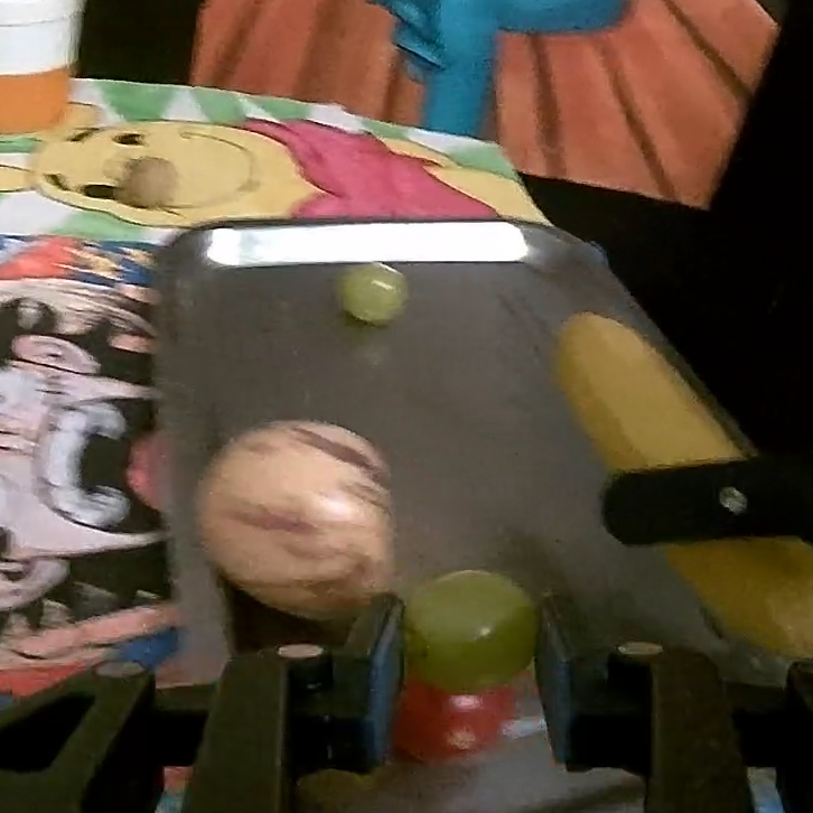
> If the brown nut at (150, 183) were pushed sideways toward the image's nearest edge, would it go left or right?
Left.
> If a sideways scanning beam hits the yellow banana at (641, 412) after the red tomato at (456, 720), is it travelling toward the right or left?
Right.
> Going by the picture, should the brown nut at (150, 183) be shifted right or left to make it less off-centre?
Right.
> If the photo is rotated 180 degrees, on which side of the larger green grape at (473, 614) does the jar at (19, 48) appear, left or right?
Right.
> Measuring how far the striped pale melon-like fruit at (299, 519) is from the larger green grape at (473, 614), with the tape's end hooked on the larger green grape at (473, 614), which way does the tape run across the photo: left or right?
Left.
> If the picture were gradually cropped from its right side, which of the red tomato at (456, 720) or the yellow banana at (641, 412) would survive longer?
The red tomato.
